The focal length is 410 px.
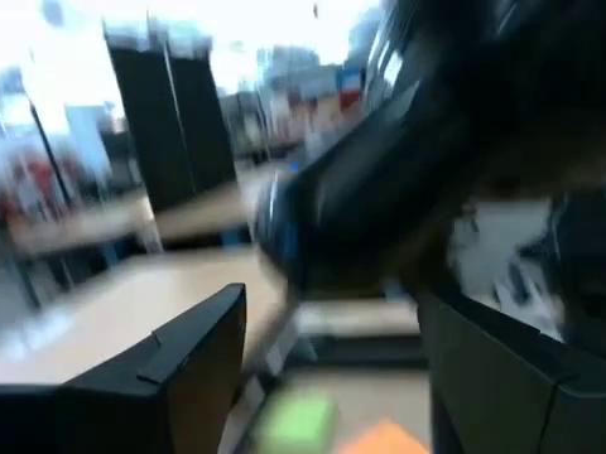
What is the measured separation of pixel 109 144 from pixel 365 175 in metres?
4.09

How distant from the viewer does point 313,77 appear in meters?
4.42

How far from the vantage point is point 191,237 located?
2.13m

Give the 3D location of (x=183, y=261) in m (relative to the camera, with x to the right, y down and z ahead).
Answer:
(-0.384, 0.112, 1.312)

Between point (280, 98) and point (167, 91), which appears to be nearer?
point (167, 91)

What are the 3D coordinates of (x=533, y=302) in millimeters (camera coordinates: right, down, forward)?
(306, 100, 541)

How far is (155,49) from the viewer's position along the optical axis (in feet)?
7.79

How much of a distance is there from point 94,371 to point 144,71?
252.8 centimetres

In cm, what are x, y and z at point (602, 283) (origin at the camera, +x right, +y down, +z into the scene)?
(29.5, 5.5, 40.0)

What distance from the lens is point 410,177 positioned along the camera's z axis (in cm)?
11.7

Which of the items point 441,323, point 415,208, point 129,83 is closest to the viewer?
point 441,323

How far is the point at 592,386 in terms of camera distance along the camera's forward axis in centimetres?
5.7

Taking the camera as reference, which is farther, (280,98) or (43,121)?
(280,98)

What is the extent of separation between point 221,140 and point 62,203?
1.71 m

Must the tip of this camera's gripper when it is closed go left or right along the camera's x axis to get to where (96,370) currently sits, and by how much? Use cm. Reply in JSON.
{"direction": "left", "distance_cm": 4.1}

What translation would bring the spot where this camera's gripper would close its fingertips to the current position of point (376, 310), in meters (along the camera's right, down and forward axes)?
(0.108, 0.114, 0.544)

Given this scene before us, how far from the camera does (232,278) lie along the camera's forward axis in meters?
1.05

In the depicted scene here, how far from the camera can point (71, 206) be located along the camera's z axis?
3.58 m

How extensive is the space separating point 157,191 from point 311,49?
2880 mm

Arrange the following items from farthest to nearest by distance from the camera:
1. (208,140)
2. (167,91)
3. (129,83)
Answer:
(208,140), (167,91), (129,83)

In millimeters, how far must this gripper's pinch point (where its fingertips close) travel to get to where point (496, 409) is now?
47

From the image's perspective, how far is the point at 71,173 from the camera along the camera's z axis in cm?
359.2

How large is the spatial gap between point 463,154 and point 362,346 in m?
0.47

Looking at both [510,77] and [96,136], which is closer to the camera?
[510,77]

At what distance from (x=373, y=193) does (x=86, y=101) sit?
415.6cm

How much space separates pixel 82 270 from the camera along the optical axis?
296.8 cm

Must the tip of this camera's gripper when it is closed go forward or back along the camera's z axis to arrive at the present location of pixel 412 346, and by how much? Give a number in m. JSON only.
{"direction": "forward", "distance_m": 0.414}
